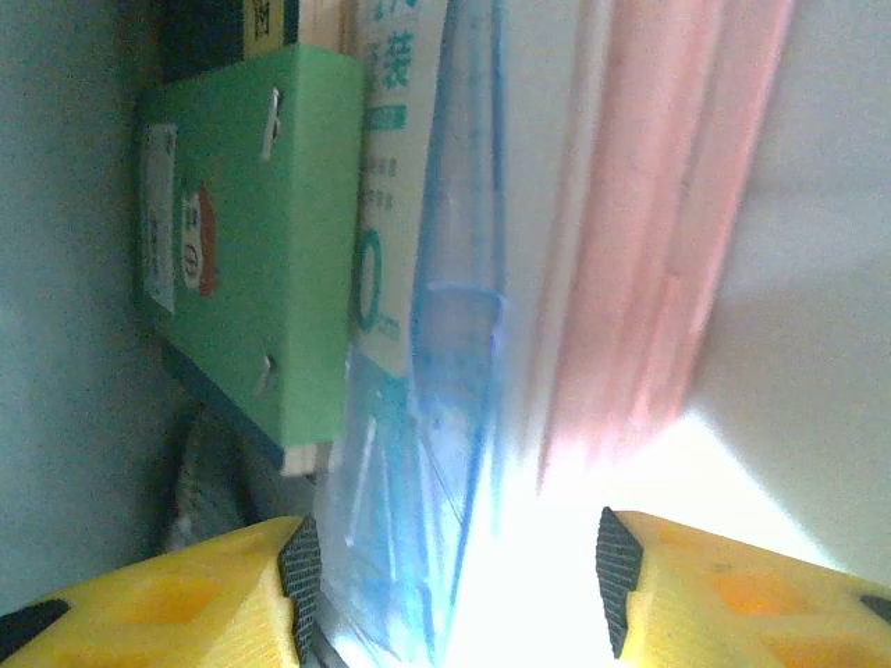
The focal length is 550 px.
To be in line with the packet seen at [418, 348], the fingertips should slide 0.3 inches left.
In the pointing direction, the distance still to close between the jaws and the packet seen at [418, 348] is 1.5 inches.
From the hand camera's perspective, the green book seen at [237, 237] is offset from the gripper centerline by 1.3 inches up.
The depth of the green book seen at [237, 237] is 5.7 inches.
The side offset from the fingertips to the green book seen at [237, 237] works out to 2.2 inches left.
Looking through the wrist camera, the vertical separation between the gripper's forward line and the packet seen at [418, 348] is 0.7 inches up.
